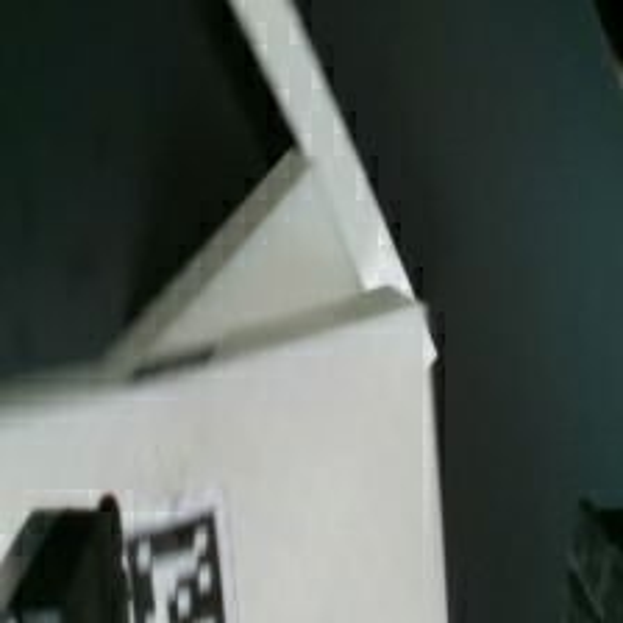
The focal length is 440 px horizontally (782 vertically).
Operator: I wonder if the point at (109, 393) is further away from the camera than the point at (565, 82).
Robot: Nope
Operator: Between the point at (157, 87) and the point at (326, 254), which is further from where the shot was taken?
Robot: The point at (157, 87)
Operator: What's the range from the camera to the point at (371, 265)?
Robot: 9.4 in
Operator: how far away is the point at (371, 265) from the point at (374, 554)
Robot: 5.8 in
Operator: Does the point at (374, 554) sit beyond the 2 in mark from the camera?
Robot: Yep
